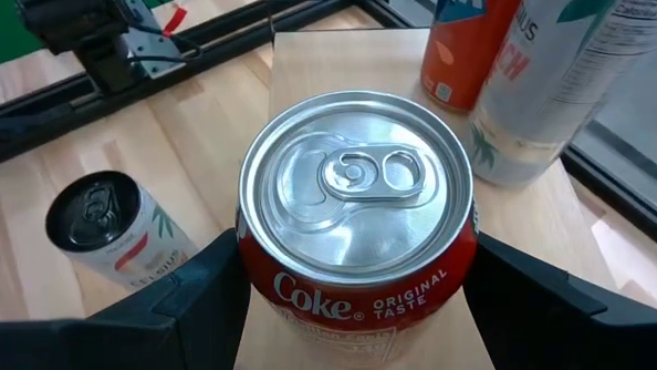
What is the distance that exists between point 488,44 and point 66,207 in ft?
0.865

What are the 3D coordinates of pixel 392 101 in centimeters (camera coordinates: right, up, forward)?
(1.7, 2.3, 9.8)

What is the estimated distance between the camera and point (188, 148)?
43.0 centimetres

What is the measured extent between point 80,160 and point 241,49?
25.3 cm

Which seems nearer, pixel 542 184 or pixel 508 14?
pixel 508 14

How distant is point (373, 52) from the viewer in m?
0.294

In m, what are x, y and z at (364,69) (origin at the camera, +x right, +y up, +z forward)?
(0.029, 0.092, 0.284)

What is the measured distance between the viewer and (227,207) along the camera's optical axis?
1.269 ft

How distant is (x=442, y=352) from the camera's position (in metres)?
0.176

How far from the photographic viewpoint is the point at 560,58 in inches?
5.67

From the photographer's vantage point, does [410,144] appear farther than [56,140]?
No

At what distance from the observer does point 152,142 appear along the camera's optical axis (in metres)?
0.437

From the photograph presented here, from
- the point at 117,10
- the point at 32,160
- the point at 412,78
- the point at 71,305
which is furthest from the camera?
the point at 32,160

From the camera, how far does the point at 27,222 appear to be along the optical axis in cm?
38.4

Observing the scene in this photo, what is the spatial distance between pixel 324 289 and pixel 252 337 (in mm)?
124

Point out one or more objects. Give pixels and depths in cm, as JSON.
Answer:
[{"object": "white can", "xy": [554, 79], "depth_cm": 15.1}, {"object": "orange-red can", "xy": [466, 45], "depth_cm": 20.8}, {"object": "red Coke can", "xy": [355, 227], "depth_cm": 8.1}]

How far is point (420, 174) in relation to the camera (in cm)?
8.6
